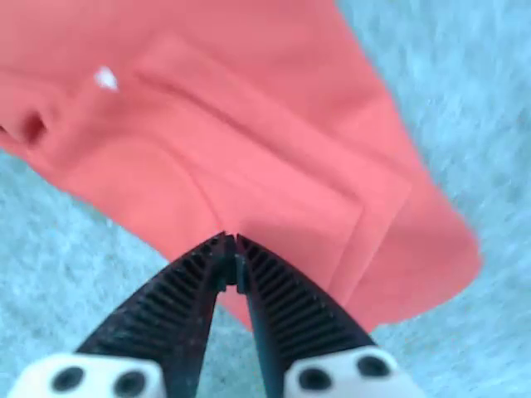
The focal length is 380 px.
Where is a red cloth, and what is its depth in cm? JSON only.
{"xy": [250, 122], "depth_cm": 15.5}
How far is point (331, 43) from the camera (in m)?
0.150
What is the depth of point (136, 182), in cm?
15.8
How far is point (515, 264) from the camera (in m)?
0.193
